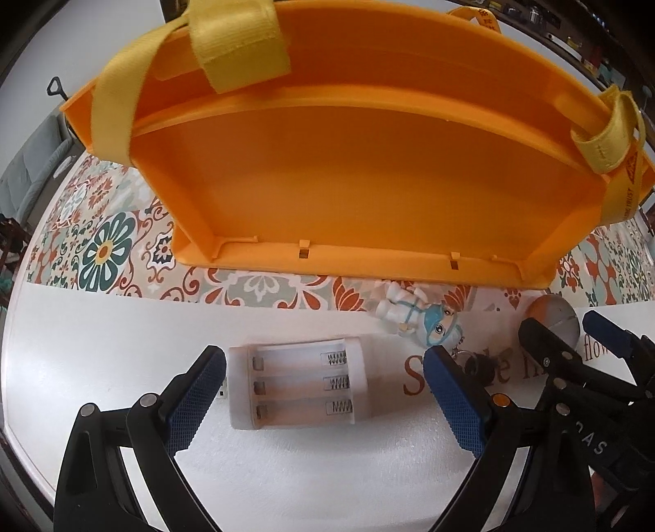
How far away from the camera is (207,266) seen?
5.97 inches

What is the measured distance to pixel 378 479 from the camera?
0.107 m

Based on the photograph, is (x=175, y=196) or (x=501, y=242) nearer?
(x=175, y=196)

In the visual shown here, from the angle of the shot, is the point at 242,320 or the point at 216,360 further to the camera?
the point at 242,320

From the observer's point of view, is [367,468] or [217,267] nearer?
[367,468]

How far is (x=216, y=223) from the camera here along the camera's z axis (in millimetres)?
137

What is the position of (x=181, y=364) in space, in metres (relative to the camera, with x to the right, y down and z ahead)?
(-0.093, 0.056, 0.139)

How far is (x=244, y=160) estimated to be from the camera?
92mm

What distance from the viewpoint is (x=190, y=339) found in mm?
146

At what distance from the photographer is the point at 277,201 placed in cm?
11.8

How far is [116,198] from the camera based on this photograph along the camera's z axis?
216mm

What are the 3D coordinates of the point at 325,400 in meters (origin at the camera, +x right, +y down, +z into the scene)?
(0.000, 0.065, 0.123)

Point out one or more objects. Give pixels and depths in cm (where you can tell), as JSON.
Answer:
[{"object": "orange box", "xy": [369, 184], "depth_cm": 10.2}, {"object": "tablecloth", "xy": [102, 340]}]

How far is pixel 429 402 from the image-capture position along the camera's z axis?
0.412 feet

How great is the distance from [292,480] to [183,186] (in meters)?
0.168

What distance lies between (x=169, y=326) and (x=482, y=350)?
21.3 centimetres

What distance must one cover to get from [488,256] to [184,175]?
0.183m

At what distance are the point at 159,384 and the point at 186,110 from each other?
16.1 centimetres
